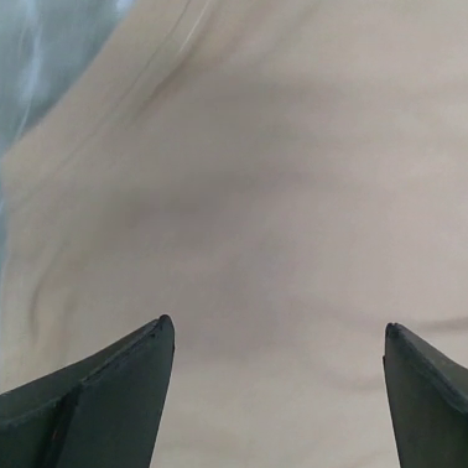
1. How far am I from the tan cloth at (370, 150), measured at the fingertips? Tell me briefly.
The fingertips are 16 centimetres from the tan cloth.
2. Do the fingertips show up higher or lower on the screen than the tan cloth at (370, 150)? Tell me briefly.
The fingertips are lower in the picture.
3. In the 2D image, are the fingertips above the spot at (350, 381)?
Yes.
